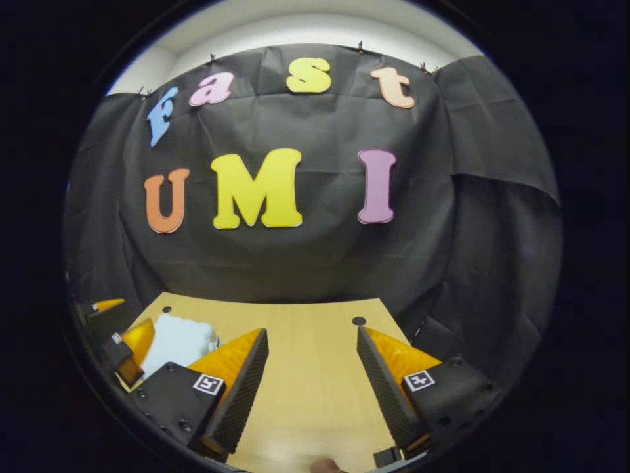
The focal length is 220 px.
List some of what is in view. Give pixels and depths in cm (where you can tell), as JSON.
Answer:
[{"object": "bare table", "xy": [311, 387], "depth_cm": 39.2}, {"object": "suitcase", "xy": [180, 341]}]

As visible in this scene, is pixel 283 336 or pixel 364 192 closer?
pixel 283 336

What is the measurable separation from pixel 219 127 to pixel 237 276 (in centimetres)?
70.0

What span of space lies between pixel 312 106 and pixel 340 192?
1.344 feet

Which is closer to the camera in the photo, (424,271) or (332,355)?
(332,355)

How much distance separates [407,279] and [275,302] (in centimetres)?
59.8

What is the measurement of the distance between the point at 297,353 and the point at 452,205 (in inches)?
36.41

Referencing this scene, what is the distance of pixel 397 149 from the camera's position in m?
0.682

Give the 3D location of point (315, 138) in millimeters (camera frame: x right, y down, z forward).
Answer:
(2, -404, 659)

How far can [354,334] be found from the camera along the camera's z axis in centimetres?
61.6

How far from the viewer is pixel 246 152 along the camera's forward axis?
0.656m

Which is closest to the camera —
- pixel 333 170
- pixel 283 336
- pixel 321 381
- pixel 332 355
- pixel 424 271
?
pixel 321 381

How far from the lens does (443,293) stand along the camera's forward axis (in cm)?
85.1

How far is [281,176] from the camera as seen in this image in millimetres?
679

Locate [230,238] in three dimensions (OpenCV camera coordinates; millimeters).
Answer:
(-325, 7, 731)

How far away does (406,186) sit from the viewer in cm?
73.7

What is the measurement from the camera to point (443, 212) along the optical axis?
77.5cm

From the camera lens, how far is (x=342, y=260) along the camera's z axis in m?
0.783
